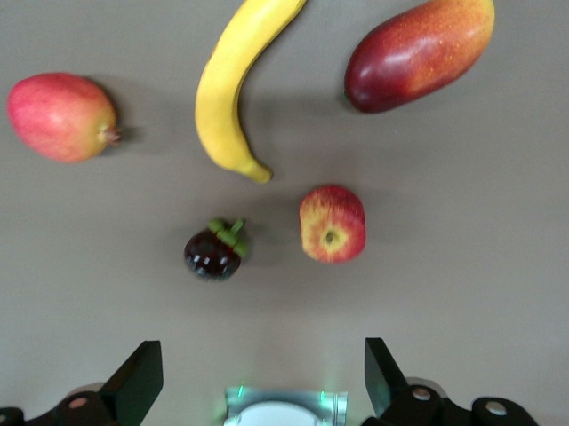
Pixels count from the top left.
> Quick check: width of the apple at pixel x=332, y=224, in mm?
62 mm, roughly.
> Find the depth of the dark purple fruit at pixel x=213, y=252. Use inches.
14.2 in, roughly.
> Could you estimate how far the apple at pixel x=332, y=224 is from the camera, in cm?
Looks like 31.8 cm.
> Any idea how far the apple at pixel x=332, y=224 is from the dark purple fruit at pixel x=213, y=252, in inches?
I'd say 5.1 in.
